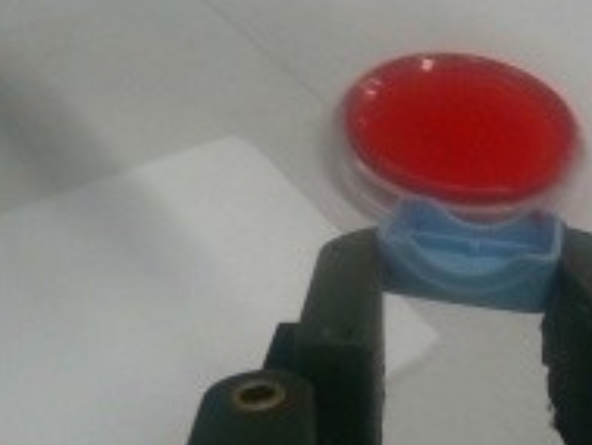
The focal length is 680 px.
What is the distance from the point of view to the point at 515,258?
8.1 centimetres

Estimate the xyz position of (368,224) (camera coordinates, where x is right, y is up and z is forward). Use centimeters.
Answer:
(2.2, -0.1, 20.1)

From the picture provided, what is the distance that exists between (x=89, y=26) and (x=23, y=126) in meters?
0.065

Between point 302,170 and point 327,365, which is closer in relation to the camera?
point 327,365

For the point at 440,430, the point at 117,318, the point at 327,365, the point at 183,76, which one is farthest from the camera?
the point at 183,76

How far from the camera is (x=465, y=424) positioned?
0.497ft

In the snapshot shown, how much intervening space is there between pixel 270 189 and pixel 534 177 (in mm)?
79

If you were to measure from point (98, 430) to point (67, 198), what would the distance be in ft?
0.258

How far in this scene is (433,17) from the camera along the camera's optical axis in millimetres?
290

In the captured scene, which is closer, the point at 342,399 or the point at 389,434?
the point at 342,399

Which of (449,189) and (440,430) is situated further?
(449,189)

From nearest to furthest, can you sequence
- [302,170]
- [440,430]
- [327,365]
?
[327,365] → [440,430] → [302,170]

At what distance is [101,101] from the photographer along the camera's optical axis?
0.806 feet

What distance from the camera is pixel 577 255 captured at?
79 millimetres

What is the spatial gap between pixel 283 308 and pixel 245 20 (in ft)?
0.500

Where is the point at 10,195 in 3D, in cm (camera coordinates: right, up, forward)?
(-8.1, 0.7, 21.3)

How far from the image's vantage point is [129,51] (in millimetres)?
270

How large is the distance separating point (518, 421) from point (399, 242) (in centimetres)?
8.9

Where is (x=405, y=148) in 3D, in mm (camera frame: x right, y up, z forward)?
(33, 22, 203)

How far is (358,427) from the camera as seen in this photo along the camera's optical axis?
0.210 ft

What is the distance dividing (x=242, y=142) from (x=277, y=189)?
26mm

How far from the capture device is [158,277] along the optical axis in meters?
0.187

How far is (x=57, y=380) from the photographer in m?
0.166
